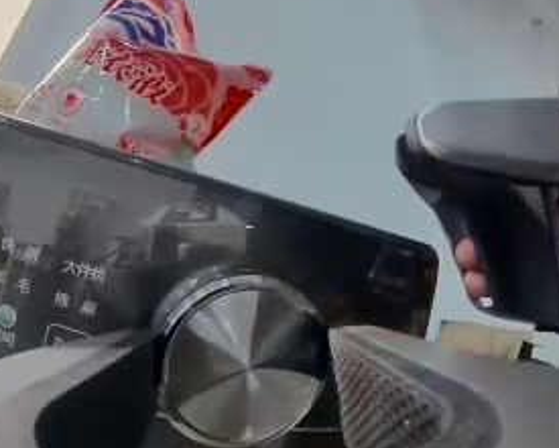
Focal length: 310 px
Find a round brushed-metal dial and give the pixel.
Answer:
(238, 363)
